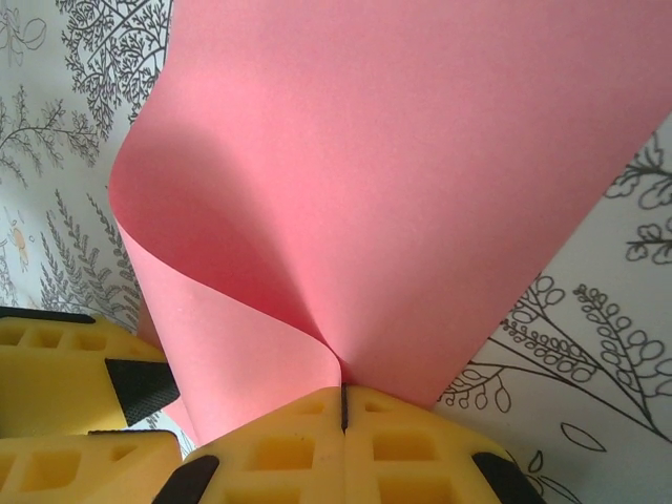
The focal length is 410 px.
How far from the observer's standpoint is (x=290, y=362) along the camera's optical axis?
0.10 metres

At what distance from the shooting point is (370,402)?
8.1cm

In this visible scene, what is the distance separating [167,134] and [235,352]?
0.195 ft

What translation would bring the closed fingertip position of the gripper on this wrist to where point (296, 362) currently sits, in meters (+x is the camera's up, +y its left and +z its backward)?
(0.008, 0.012, -0.007)

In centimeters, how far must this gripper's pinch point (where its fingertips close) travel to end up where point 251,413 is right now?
3.1

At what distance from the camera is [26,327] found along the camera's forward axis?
0.432 feet

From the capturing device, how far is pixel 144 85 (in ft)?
0.35

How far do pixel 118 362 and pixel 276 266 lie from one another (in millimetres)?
73

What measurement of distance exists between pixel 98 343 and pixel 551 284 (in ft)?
0.46

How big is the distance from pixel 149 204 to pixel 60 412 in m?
0.07

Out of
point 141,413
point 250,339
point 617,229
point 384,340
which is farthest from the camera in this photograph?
point 141,413

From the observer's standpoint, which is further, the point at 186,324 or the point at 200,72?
the point at 186,324

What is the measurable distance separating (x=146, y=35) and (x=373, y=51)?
6.7 cm

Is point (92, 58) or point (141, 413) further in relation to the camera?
point (141, 413)

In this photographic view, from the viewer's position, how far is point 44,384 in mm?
124

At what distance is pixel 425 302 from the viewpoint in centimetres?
7.6

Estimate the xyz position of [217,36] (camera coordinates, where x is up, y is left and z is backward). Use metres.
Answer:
(0.046, 0.026, -0.088)

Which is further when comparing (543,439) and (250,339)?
(250,339)

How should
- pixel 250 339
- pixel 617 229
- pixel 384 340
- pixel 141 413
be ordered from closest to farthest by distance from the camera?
pixel 617 229, pixel 384 340, pixel 250 339, pixel 141 413

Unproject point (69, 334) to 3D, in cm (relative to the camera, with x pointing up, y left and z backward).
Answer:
(-2.7, 8.9, -13.5)

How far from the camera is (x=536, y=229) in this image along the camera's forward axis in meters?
0.06

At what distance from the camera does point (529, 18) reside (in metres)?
0.05

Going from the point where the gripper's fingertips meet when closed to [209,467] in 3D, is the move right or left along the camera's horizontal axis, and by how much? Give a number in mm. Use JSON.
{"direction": "left", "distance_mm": 20}

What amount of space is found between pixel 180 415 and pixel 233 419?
0.171 ft

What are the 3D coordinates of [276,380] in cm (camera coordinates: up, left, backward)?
(-3.3, 1.6, -10.5)

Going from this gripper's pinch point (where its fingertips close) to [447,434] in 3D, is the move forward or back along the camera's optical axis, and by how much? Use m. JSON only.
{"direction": "back", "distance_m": 0.025}

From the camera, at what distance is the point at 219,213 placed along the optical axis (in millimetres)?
103
